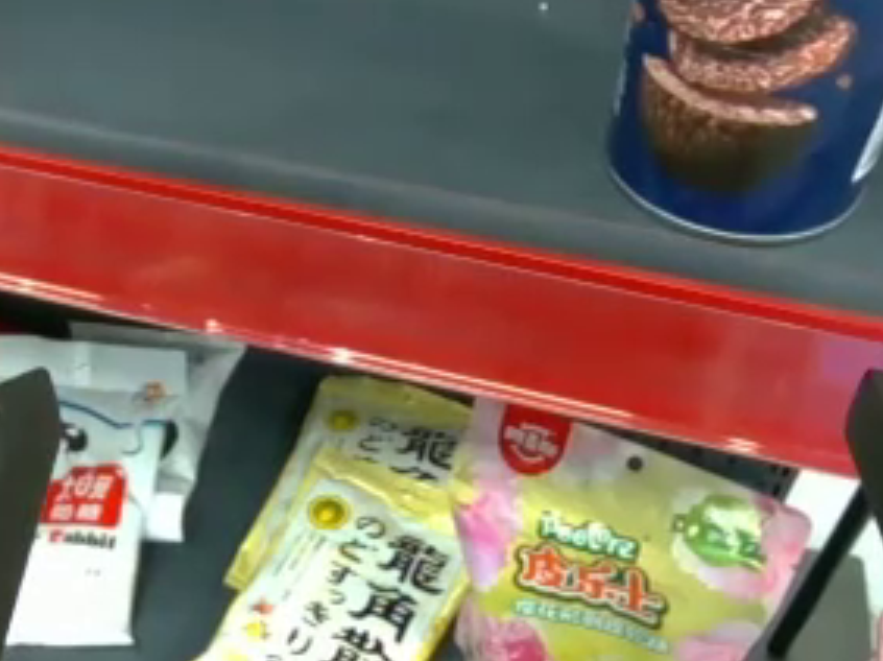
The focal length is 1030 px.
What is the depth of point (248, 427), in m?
0.784
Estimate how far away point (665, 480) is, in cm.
51.7
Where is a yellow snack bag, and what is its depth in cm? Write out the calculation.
Location: (320, 650)
Edges: (260, 560), (433, 648)
Apparent size = sqrt((433 - 260)^2 + (648 - 560)^2) = 194 px
Real size ≈ 12.5 cm
Distance = focal length * real size / apparent size = 1030 * 12.5 / 194 = 66.4 cm
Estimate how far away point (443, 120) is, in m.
0.289
